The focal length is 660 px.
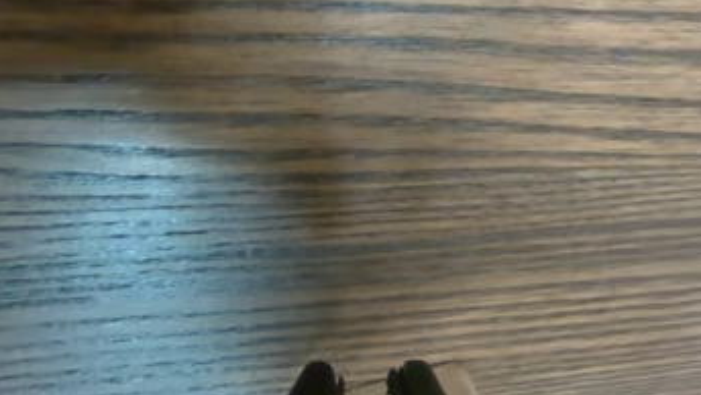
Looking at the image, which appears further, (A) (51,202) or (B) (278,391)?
(B) (278,391)

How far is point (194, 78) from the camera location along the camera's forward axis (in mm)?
89

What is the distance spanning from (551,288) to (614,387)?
4.4cm

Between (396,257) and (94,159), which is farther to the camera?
(396,257)

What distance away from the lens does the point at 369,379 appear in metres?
0.135

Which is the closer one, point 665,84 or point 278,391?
point 665,84

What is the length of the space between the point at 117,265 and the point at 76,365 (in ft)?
0.077

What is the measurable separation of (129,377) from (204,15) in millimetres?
69

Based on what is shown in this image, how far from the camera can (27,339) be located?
110mm

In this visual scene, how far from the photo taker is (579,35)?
0.323ft

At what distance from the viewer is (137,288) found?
10.8 cm

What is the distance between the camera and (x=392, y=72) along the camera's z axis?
3.75 inches

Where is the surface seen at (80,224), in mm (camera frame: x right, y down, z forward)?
(-40, 4, 99)

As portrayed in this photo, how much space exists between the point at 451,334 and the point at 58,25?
0.090 meters

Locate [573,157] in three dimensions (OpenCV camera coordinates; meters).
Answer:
(0.038, -0.007, 0.112)

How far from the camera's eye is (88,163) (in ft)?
0.306

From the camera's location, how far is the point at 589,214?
12.2 centimetres

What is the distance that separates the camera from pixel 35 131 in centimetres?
8.9

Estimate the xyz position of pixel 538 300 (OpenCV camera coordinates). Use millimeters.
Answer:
(37, 20, 132)

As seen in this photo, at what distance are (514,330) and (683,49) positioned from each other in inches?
2.50

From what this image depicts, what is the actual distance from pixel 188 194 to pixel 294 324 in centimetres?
3.5
